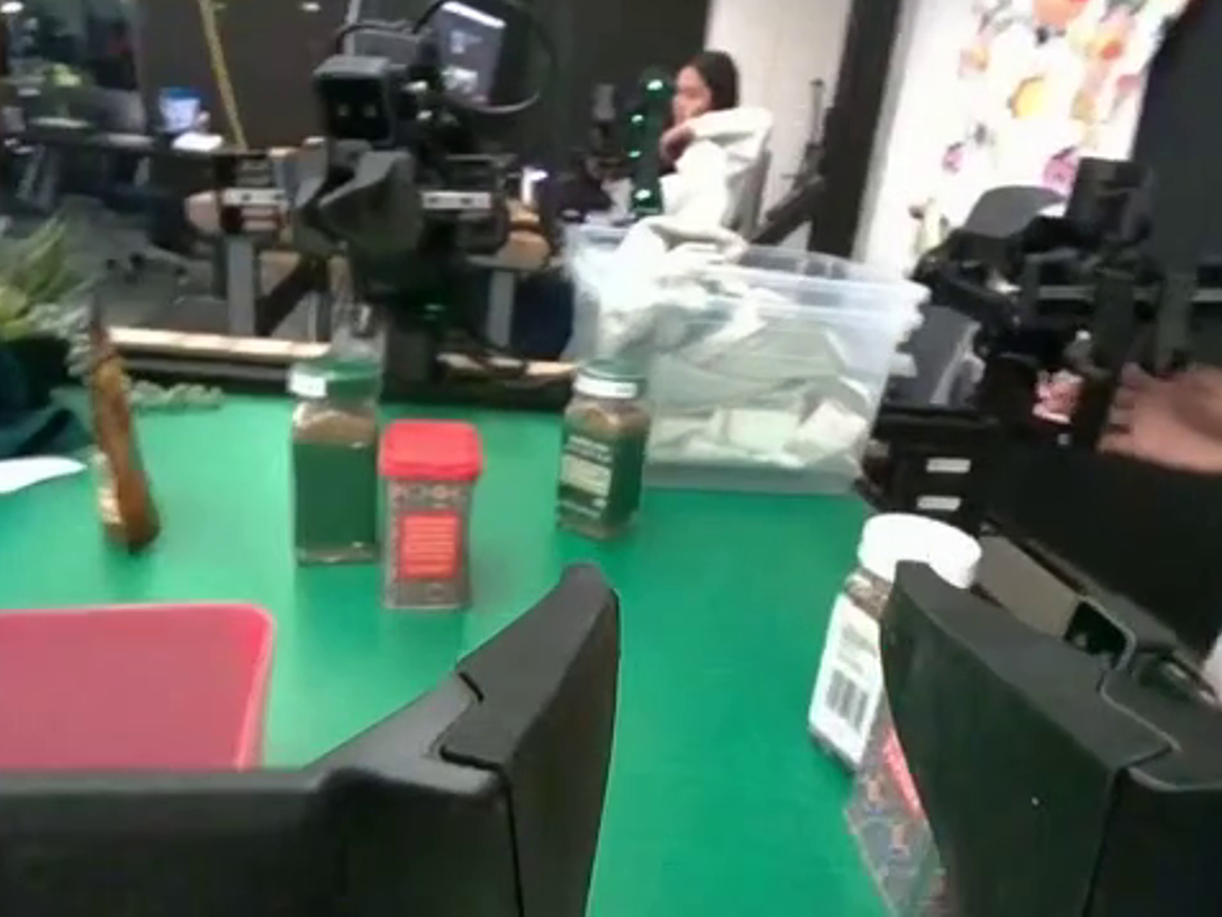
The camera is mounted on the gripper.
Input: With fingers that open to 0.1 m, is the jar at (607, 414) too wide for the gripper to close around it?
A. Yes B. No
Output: B
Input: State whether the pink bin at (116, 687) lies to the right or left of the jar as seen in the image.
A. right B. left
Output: B
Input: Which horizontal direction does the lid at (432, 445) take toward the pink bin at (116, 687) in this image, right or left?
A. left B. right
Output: A
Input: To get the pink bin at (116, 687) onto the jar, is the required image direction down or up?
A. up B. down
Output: A
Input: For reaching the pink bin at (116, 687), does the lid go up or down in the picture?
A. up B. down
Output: B
